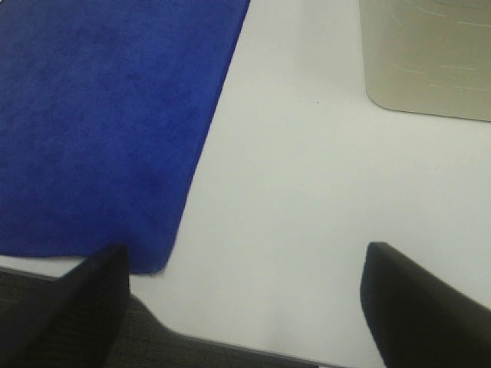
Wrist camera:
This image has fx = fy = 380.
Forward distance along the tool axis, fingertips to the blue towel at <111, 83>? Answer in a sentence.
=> Ignoring sideways offset, the blue towel at <111, 83> is ahead of the fingertips along the approach axis by 35.9 centimeters.
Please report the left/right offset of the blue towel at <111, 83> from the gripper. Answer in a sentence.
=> To be in line with the blue towel at <111, 83>, the fingertips should slide 14.9 centimeters left.
